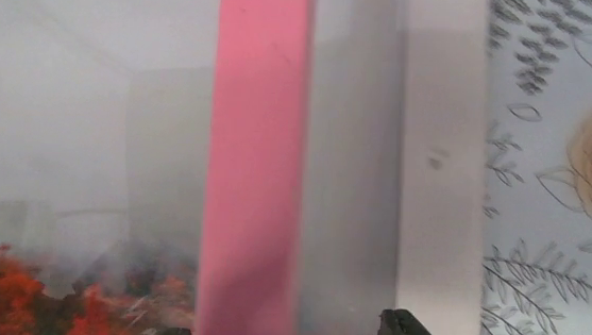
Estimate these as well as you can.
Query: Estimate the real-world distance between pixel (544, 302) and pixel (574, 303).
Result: ~0.8 centimeters
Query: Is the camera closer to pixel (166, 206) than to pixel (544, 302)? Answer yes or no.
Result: no
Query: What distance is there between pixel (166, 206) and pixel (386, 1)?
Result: ~11.3 centimeters
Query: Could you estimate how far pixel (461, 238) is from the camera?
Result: ~15.4 centimeters
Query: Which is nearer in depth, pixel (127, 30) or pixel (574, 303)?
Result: pixel (574, 303)
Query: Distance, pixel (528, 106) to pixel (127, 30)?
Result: ~15.9 centimeters
